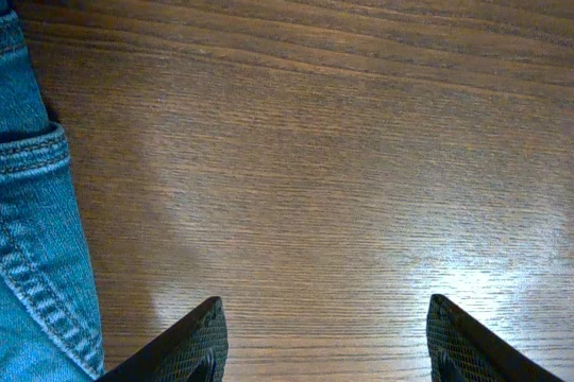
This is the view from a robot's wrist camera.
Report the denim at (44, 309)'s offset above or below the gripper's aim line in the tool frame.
0.034 meters down
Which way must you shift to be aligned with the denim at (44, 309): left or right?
Left
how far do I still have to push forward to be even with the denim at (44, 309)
Around 0.034 meters
